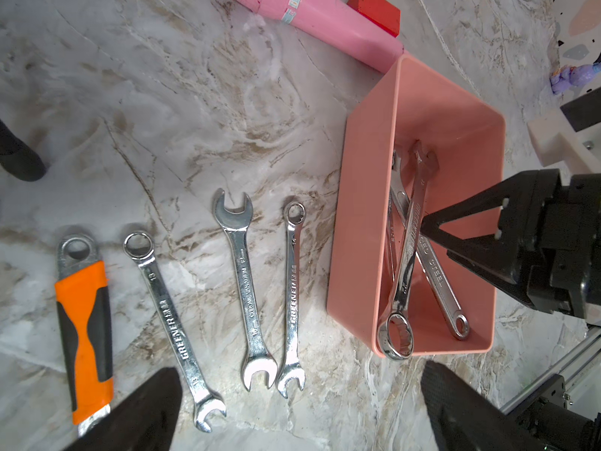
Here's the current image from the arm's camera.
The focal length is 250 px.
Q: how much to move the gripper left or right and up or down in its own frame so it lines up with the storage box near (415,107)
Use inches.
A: right 4.6 inches, up 3.1 inches
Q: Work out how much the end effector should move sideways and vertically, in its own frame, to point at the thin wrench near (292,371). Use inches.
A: left 0.4 inches, down 5.3 inches
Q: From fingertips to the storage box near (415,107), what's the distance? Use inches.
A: 10.5 inches
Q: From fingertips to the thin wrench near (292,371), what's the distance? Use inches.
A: 6.7 inches
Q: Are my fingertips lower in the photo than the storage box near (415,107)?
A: yes
